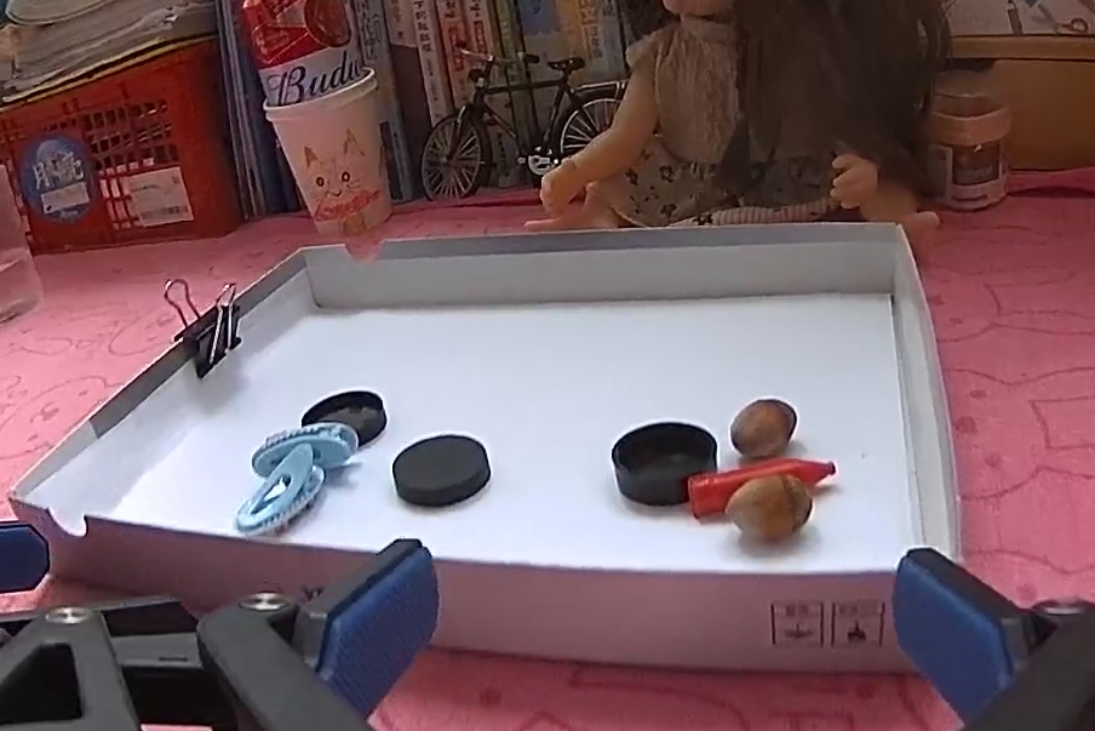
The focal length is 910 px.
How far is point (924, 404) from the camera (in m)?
0.280
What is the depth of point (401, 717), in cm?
20.9
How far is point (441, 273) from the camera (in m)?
0.433
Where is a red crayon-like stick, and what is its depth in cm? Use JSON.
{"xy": [707, 487], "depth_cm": 27.2}
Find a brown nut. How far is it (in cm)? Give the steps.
Position in the image: (768, 509)
Edges: (741, 531), (802, 482)
Size in pixels = √((802 - 741)² + (531 - 482)²) = 78 px
Physical size ≈ 2.3 cm
Depth = focal length · physical size / size in pixels = 910 · 2.3 / 78 = 26.8 cm
